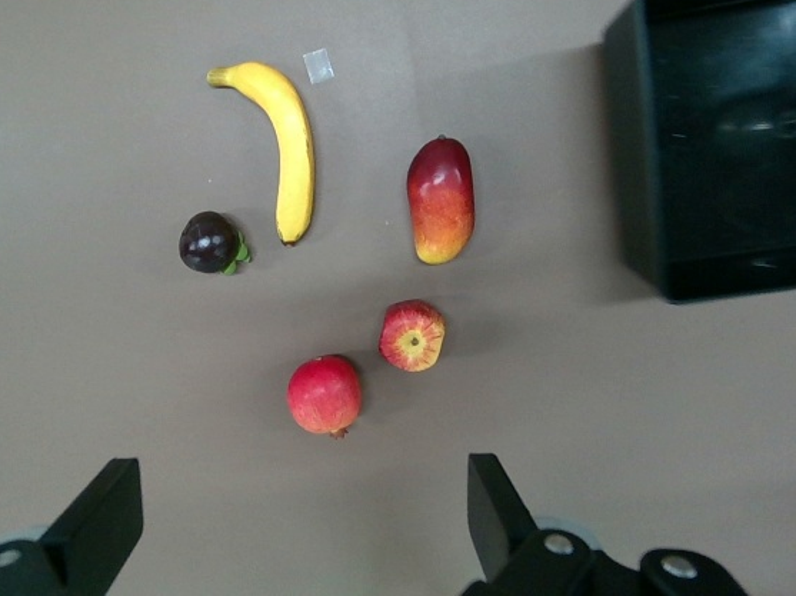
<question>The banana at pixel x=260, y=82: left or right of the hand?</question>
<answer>left</answer>
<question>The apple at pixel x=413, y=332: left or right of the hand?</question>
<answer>right</answer>
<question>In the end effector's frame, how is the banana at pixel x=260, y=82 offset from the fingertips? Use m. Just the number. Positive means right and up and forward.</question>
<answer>-0.070, 0.199, 0.387</answer>
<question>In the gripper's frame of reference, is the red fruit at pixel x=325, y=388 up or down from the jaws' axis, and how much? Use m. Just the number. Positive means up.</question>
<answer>-0.100</answer>
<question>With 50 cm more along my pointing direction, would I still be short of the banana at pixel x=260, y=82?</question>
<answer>no</answer>
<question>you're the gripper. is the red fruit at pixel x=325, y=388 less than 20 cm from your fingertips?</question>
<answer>no</answer>
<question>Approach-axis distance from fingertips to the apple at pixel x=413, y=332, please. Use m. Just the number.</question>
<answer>0.370</answer>
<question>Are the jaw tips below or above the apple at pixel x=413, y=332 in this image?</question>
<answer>below</answer>
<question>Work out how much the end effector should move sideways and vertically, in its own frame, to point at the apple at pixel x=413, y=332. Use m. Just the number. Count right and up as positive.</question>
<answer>0.078, -0.041</answer>
